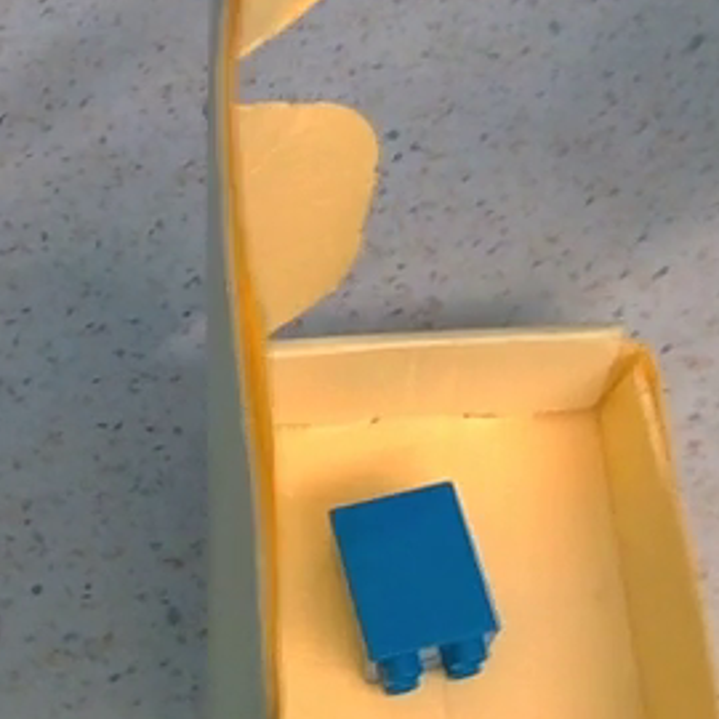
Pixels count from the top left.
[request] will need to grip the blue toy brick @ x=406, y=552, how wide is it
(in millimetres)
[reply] 31
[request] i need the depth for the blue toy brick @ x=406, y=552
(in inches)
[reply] 9.9
